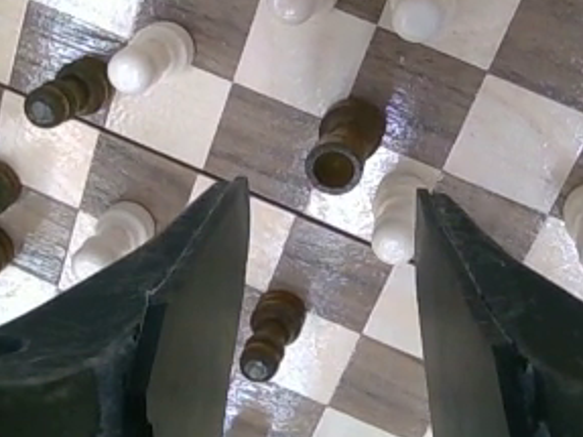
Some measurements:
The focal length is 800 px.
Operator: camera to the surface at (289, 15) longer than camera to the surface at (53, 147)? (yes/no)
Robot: No
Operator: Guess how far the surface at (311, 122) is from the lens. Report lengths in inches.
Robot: About 8.4 inches
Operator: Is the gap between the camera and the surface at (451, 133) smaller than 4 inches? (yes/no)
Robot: No
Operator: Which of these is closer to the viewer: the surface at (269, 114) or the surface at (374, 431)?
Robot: The surface at (269, 114)
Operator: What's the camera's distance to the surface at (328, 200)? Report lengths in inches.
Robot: About 8.7 inches
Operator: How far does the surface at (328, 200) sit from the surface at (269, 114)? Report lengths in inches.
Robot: About 1.1 inches
